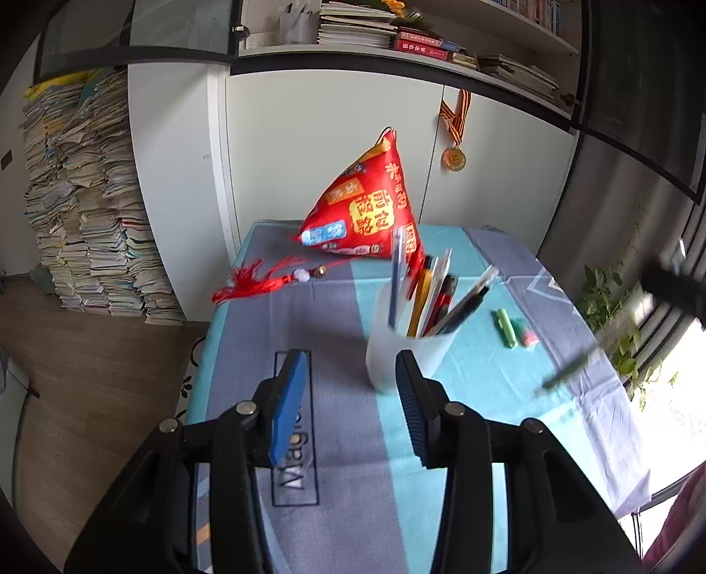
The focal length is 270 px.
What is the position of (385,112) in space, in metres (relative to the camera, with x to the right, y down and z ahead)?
(0.074, -0.417, 0.544)

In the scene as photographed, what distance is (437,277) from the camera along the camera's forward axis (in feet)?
0.751

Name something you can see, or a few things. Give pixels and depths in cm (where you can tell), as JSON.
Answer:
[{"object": "small pink-and-green eraser", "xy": [525, 334], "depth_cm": 31.4}, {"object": "translucent pen cup", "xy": [408, 342]}, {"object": "patterned tablecloth", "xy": [336, 477], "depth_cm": 18.5}, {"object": "blue pen", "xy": [396, 276]}]

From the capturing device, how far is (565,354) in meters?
0.296

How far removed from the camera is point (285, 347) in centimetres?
28.5

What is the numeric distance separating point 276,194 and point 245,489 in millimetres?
699

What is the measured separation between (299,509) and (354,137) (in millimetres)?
686

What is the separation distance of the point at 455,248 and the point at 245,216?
1.780ft

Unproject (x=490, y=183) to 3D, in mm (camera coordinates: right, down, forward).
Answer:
(404, -311, 686)

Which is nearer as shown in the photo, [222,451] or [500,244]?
[222,451]

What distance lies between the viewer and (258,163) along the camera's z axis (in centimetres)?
59.3

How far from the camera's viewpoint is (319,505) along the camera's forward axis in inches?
6.46

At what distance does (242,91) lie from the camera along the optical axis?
1.519 feet

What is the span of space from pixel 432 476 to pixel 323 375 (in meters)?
0.147

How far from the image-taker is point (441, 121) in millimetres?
563

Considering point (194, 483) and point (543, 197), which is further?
point (543, 197)

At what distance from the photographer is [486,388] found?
0.261 meters

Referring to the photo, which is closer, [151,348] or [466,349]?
[466,349]
